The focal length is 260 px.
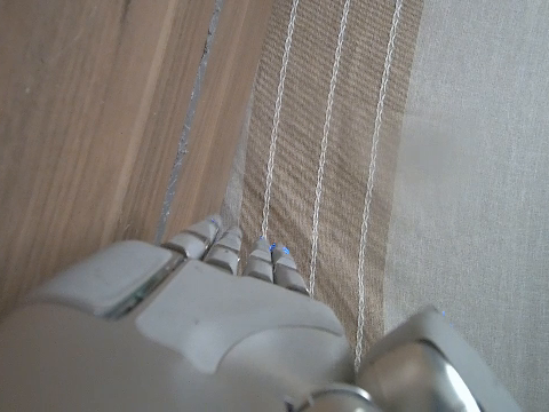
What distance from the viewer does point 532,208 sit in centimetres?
50.7

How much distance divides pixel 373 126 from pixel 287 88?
0.191 meters

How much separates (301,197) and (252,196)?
100mm

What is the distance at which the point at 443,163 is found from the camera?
0.518 meters

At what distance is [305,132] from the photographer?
0.529 meters

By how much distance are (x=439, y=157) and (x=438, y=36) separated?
0.233 metres

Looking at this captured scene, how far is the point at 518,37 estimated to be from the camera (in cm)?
52.7

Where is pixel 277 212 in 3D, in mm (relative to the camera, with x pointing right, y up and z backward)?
(7, -12, -517)

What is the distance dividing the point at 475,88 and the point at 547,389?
0.578 meters

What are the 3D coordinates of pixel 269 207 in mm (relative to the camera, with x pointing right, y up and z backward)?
(-9, -4, -518)

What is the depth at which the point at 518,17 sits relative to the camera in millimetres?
529

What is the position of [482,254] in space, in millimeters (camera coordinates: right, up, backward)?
(424, -92, -505)

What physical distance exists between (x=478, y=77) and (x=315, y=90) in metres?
0.340

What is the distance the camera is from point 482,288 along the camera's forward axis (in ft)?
1.643

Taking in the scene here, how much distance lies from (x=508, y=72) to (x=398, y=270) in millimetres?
443

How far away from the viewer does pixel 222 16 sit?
29.6cm

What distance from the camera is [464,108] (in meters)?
0.523

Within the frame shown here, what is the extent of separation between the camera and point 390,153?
1.710ft
